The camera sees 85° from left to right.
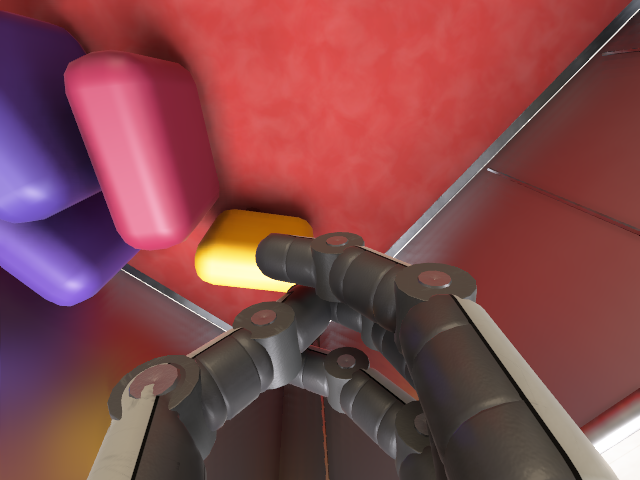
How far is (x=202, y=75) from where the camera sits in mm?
524

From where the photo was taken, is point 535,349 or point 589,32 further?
point 589,32

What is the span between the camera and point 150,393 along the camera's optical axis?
0.266ft

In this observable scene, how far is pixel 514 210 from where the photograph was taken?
479 millimetres

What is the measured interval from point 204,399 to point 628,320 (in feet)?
1.155

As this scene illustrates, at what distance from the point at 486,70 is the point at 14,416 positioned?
0.763 metres

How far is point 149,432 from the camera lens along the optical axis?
0.235ft

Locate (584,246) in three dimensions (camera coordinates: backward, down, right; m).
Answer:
(-0.363, 0.007, 0.275)

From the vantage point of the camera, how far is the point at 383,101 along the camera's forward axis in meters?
0.550

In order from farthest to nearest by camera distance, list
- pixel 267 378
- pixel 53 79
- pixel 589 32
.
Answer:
pixel 589 32
pixel 53 79
pixel 267 378

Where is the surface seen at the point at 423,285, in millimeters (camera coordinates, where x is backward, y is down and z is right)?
(-76, 10, 23)

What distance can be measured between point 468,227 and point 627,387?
304mm

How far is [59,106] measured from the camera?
0.390 meters

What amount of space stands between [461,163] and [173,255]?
0.535m

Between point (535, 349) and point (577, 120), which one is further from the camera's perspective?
point (577, 120)

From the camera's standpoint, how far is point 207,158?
1.693 feet

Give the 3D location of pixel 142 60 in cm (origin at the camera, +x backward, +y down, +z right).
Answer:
(-36.3, -18.7, -18.5)

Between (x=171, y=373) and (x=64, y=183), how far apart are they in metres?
0.363

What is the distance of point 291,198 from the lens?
0.606 m

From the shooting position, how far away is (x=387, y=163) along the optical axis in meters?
0.589

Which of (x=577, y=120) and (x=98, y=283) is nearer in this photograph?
(x=98, y=283)

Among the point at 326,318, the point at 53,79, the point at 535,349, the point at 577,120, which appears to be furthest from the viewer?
the point at 577,120
